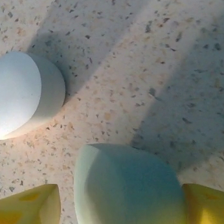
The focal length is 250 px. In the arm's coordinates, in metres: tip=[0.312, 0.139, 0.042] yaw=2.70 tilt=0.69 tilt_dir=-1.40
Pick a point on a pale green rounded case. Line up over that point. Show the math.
Pale green rounded case: at (128, 201)
Where the gripper would land: (119, 197)
Gap right in the picture ≈ 0.009 m
Gap up in the picture ≈ 0.003 m
Picture right, in the arm's axes = (cos(yaw), sin(yaw)) = (cos(2.70), sin(2.70)) = (-0.904, 0.427)
Picture up, in the arm's axes = (-sin(yaw), cos(yaw)) = (-0.427, -0.904)
Move = gap right × picture right + gap up × picture up = 0.009 × (-0.904, 0.427) + 0.003 × (-0.427, -0.904) = (-0.009, 0.001) m
Goal = tip + move = (0.312, 0.139) + (-0.009, 0.001) = (0.303, 0.140) m
Length of the move = √((-0.009)² + 0.001²) = 0.009 m
Lined up already (within 0.02 m)? 0.009 < 0.02, so yes
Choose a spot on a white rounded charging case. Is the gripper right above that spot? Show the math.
White rounded charging case: at (15, 94)
Where the gripper would land: (119, 197)
Gap right in the picture ≈ -0.058 m
Gap up in the picture ≈ 0.043 m
Picture right, in the arm's axes = (cos(yaw), sin(yaw)) = (cos(2.70), sin(2.70)) = (-0.904, 0.427)
Picture up, in the arm's axes = (-sin(yaw), cos(yaw)) = (-0.427, -0.904)
Move = gap right × picture right + gap up × picture up = -0.058 × (-0.904, 0.427) + 0.043 × (-0.427, -0.904) = (0.034, -0.064) m
Goal = tip + move = (0.312, 0.139) + (0.034, -0.064) = (0.346, 0.075) m
Length of the move = √(0.034² + (-0.064)²) = 0.072 m
Lined up (within 0.02 m)? 0.072 ≥ 0.02, so no
